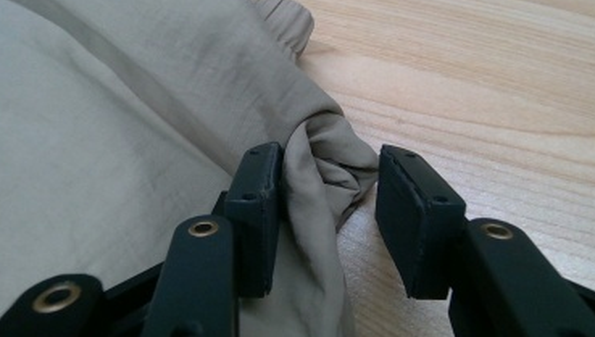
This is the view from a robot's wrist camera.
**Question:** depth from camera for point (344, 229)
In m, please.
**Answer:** About 0.101 meters from the camera.

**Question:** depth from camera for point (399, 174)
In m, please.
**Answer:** About 0.084 meters from the camera.

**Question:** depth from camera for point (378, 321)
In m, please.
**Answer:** About 0.101 meters from the camera.

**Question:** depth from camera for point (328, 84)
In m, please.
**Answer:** About 0.138 meters from the camera.

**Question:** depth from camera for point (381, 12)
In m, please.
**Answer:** About 0.153 meters from the camera.

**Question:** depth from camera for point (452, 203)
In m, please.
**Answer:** About 0.070 meters from the camera.

